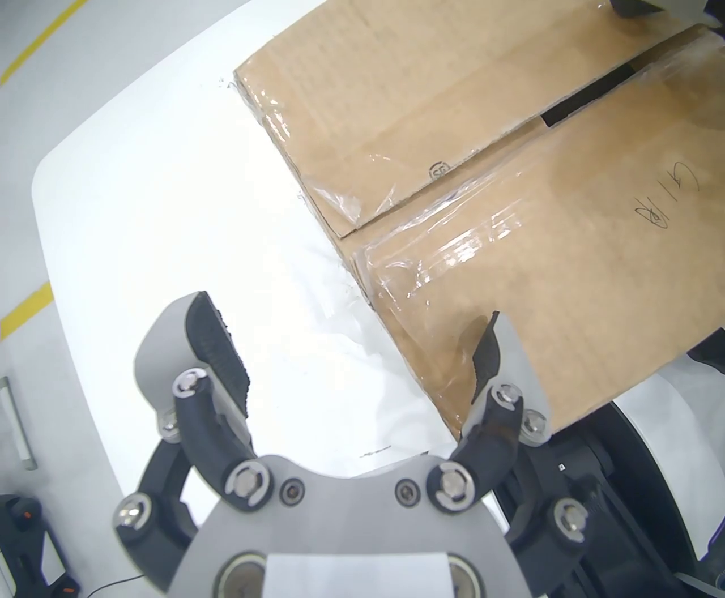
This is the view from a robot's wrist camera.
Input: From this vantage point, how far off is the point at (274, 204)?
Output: 12.3 inches
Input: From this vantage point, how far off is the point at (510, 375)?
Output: 3.5 inches
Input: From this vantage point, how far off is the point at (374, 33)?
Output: 5.2 inches
